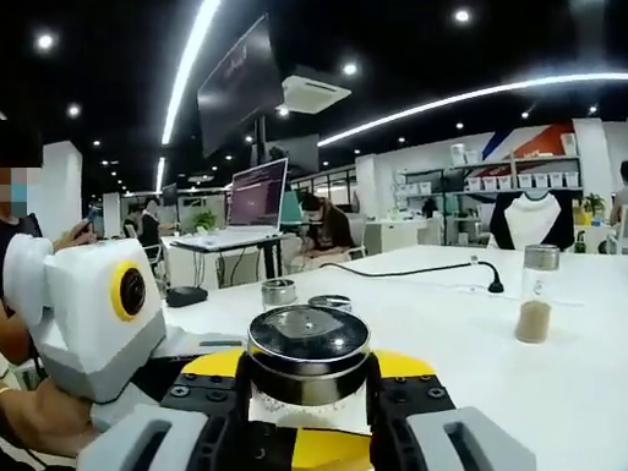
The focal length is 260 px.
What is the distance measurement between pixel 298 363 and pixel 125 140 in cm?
559.6

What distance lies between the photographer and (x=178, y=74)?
2.062 m

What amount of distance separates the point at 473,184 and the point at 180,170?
6.248 m

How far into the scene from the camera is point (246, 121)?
779 millimetres

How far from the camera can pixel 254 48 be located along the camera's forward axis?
0.658 metres

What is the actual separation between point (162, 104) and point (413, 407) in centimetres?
427.7

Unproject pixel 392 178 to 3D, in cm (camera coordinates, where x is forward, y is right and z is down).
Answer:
(560.6, 178.6, -131.1)

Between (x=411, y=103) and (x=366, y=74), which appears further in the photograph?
(x=411, y=103)

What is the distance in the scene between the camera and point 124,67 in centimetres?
191.0

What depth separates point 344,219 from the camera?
95.79 inches

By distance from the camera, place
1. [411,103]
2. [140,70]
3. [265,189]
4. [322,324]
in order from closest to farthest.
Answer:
[322,324] → [265,189] → [140,70] → [411,103]

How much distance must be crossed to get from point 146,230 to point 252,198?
2.954 meters

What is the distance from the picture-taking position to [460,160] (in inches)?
176.88

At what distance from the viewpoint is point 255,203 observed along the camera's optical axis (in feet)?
2.932

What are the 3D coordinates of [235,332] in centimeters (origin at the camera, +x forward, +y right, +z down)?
(37.3, -12.3, 15.2)

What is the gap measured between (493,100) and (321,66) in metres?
3.268

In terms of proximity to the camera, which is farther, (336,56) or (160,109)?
(160,109)

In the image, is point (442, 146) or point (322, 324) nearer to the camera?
point (322, 324)

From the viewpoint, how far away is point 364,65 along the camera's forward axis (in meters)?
2.804

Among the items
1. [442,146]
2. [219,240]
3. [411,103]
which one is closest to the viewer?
[219,240]

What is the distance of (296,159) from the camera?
80.43 inches

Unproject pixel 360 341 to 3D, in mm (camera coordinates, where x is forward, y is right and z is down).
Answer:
(101, 20, 45)

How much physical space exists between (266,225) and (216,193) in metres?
4.820
